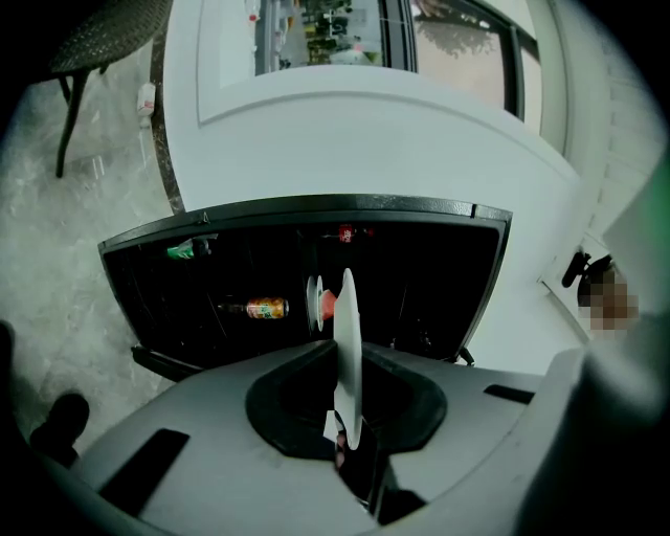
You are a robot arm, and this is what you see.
Q: The fridge shelves located at (x=263, y=309) are less than 180 mm from camera, true? (yes/no)
A: No
Q: What's the distance to pixel (x=197, y=228) from the camera position? Tell me briefly.
A: Pixel (x=197, y=228) sits about 186 mm away.
Q: For pixel (x=223, y=307) and pixel (x=285, y=185), whose distance to the camera is larger? Tell me briefly.
A: I'd go with pixel (x=223, y=307).
Q: Can you tell how far pixel (x=208, y=231) is from the camera? Tell me briefly.
A: Pixel (x=208, y=231) sits about 191 mm away.
Q: Give the 3D distance separating pixel (x=399, y=208) and the fridge shelves located at (x=263, y=309). Tell me briefly.
A: That's roughly 421 mm.
Q: Estimate the distance between the camera and pixel (x=251, y=185). Tell me briefly.
A: That's 178 mm.
Q: Camera-to-pixel (x=399, y=208) range? Tell me briefly.
A: Roughly 188 mm from the viewpoint.
